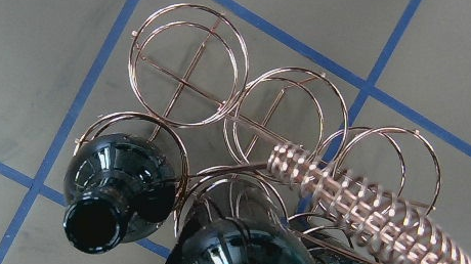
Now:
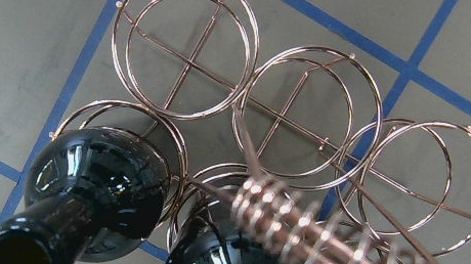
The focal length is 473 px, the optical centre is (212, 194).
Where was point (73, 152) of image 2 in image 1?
[103, 153]
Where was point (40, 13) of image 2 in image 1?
[52, 39]
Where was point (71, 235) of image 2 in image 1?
[127, 206]
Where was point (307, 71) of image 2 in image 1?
[283, 88]
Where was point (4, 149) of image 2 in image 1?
[18, 159]
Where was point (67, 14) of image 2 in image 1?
[75, 40]
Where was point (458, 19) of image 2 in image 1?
[405, 45]
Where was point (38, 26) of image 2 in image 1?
[50, 50]
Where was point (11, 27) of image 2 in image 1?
[26, 51]
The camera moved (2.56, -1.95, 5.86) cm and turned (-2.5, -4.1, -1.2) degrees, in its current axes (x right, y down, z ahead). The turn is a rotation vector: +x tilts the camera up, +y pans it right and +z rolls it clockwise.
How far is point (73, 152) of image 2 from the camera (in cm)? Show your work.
Same point in image 1: (103, 153)
Lens distortion: small
Corrected for the turn = (103, 153) rotated by (2.5, 4.1, 1.2) degrees = (139, 131)
Shift in x = 139 - 73 = 66 px
Pixels from centre = 139 - 212 = -73 px
Depth = (focal length * move right - pixels from centre * move ahead) / shift = (473 * 2.56 - (-73) * 5.86) / 66 = (1210.88 - (-427.78)) / 66 = 1638.66 / 66 = 24.8 cm
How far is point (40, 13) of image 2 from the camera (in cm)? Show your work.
Same point in image 1: (52, 39)
Lens distortion: small
Corrected for the turn = (52, 39) rotated by (2.5, 4.1, 1.2) degrees = (90, 16)
Shift in x = 90 - 40 = 50 px
Pixels from centre = 90 - 212 = -122 px
Depth = (focal length * move right - pixels from centre * move ahead) / shift = (473 * 2.56 - (-122) * 5.86) / 50 = (1210.88 - (-714.92)) / 50 = 1925.8 / 50 = 38.5 cm
